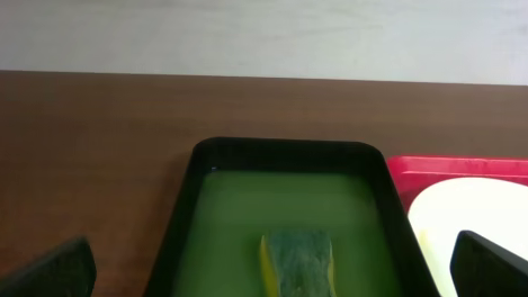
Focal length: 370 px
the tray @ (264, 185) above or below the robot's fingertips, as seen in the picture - above
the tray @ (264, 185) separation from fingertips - 27.8 cm
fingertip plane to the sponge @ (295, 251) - 13.1 cm
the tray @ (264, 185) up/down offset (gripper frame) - down: 14.7 cm
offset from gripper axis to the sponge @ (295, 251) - right: 1.5 cm; down: 13.2 cm
